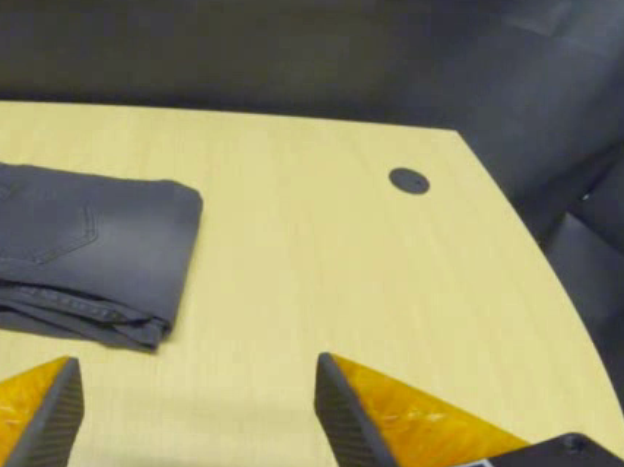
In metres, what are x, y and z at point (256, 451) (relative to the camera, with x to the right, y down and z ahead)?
(-0.030, 0.177, 0.301)

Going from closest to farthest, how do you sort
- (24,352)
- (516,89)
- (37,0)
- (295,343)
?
(24,352), (295,343), (37,0), (516,89)

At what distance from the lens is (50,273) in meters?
0.313

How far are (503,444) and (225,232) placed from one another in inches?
15.64

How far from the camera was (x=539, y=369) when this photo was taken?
1.292 feet

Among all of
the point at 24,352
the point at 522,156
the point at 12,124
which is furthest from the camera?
the point at 522,156

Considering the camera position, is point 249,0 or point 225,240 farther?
point 249,0

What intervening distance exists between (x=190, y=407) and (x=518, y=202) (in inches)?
30.82

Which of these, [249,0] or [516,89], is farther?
[516,89]

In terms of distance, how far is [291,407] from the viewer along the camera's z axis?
0.334 meters

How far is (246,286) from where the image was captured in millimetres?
420

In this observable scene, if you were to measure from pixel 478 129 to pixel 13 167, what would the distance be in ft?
2.286

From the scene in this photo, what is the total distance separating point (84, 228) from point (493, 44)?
2.072 ft

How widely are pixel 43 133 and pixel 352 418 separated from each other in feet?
1.904

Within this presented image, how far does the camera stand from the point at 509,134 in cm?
75.9

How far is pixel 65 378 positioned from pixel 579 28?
32.80 inches

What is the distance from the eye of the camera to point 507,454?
8.7cm

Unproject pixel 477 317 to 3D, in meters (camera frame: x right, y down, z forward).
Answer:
(0.166, 0.095, 0.439)

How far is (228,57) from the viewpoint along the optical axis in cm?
58.2

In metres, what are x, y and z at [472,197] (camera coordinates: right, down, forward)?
(0.217, -0.048, 0.602)

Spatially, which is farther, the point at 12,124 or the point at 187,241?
the point at 12,124

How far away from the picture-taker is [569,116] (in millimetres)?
736

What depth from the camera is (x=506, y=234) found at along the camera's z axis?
549mm
